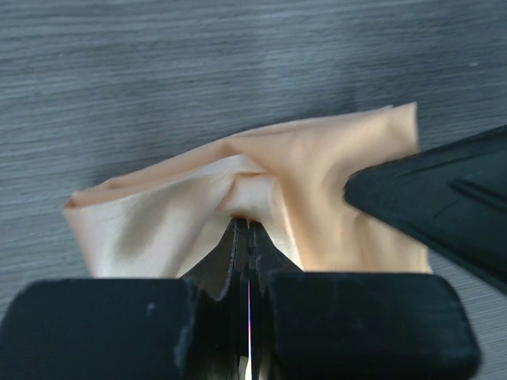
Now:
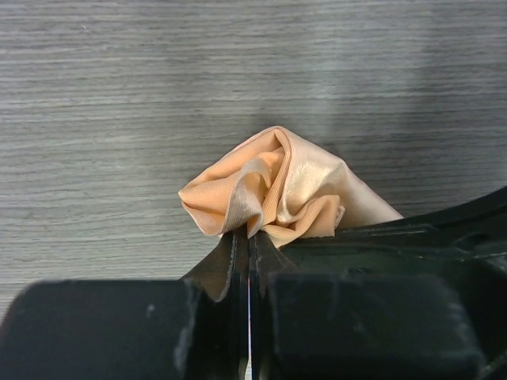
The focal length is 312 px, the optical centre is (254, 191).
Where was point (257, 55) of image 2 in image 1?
[37, 158]
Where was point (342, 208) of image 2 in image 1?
hidden
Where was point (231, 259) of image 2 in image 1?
on the gripper
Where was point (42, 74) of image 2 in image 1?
out of view
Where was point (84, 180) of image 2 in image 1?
out of view
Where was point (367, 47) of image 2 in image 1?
[145, 138]
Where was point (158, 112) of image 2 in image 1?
out of view
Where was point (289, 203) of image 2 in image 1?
hidden
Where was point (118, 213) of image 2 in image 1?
out of view
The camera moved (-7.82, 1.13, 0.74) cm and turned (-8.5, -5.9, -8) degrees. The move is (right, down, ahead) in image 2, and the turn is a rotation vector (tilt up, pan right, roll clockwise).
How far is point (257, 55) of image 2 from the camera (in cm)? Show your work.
Match in image 1: (37, 158)
Lens distortion: small
Corrected for the turn = (37, 158) rotated by (8.5, 5.9, 8) degrees = (85, 87)
Parallax in x = 85 - 257 = -172 px
Pixels from centre = 85 - 254 = -169 px
Depth = (focal length * move right - pixels from centre * move ahead) / parallax = (312 * (-7.82) - (-169) * 0.74) / (-172) = (-2439.84 - (-125.06)) / (-172) = -2314.78 / (-172) = 13.5 cm
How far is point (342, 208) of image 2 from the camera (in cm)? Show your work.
Match in image 1: hidden, so can't triangulate
Depth by eye: about 14.6 cm
